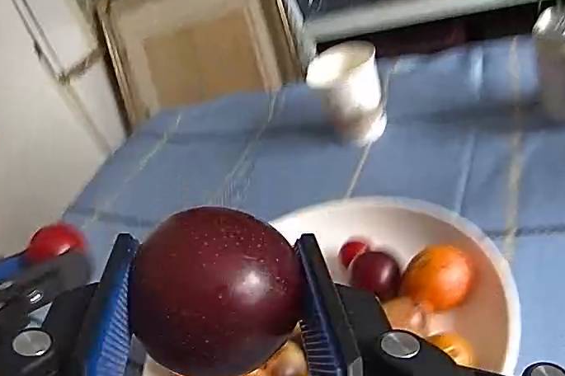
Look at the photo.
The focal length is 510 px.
> Hey, which is nearer the camera, the dark maroon plum at (217, 281) or the paper cup at (346, 77)? Use a full sentence.
Of the dark maroon plum at (217, 281) and the paper cup at (346, 77), the one in front from the camera's view is the dark maroon plum.
> How long is the paper cup at (346, 77), as best you can tell? Use millimeters. A rough figure will do. Use a full sentence.
A ruler laid along the paper cup at (346, 77) would read about 103 mm.
> Quick check: how far is the dark maroon plum at (217, 281) from the paper cup at (346, 77)? Use millimeters. A rough figure will do. Use a full sentence.
The distance of the dark maroon plum at (217, 281) from the paper cup at (346, 77) is about 416 mm.
